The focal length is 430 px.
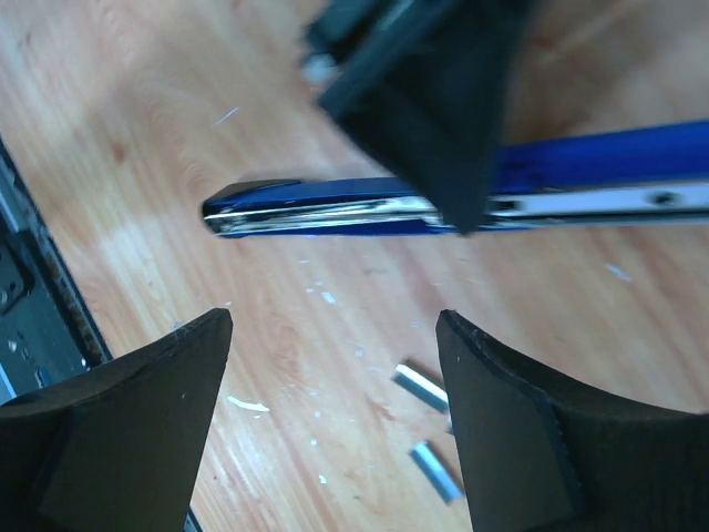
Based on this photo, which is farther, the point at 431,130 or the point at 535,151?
the point at 535,151

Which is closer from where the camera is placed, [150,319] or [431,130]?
[431,130]

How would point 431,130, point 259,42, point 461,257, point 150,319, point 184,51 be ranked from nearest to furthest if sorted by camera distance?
1. point 431,130
2. point 461,257
3. point 259,42
4. point 184,51
5. point 150,319

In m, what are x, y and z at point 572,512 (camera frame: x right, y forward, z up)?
(0.034, 0.065, -0.038)

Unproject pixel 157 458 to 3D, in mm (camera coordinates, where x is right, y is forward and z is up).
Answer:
(-43, 94, -43)

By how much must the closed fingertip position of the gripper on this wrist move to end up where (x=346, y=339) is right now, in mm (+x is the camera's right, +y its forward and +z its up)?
(3, 114, -27)

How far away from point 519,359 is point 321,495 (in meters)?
0.242

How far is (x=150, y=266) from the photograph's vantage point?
325 millimetres

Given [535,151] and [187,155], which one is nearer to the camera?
[535,151]

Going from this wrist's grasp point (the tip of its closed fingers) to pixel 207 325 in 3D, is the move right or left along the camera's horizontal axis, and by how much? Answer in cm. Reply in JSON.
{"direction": "left", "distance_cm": 3.6}

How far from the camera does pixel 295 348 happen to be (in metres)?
0.280

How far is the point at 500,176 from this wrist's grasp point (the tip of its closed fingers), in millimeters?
96

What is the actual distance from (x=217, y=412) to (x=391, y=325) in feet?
0.526

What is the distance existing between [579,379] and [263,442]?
211 millimetres

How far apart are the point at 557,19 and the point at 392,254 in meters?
0.135

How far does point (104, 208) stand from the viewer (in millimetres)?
337

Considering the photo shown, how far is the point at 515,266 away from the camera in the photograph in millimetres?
215

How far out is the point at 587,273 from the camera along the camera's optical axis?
7.94 inches

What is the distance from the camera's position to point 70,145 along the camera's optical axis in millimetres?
344

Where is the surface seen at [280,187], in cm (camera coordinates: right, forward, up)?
(-4.1, 24.8, 4.3)

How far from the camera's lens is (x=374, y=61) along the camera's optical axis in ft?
0.437

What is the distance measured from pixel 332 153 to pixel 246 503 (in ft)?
0.864

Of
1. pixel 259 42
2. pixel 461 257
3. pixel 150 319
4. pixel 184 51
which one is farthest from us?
pixel 150 319

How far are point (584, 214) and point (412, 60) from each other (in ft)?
0.310

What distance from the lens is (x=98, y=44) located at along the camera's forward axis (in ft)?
1.028

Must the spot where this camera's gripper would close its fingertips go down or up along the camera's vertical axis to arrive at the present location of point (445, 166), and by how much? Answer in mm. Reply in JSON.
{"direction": "up", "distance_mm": 56}

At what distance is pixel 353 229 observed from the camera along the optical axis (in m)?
0.234
